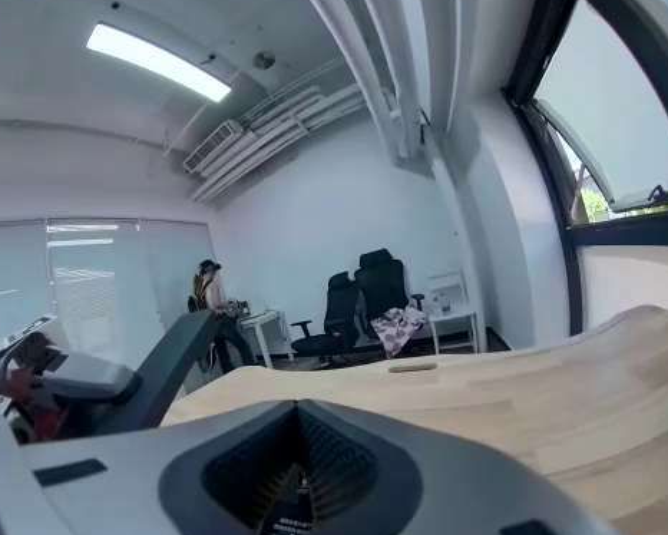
The spot at pixel (413, 217) is how far from the camera?
A: 0.56 m B: 2.29 m C: 0.90 m D: 1.43 m
Answer:
B
How much more remote from the camera is the spot at pixel (285, 307) than the spot at pixel (184, 333)?
A: 2.73 m B: 1.48 m
Answer:
A
depth from camera for the spot at pixel (265, 224)
A: 13.73 m B: 6.36 m C: 2.95 m D: 1.36 m
Answer:
C
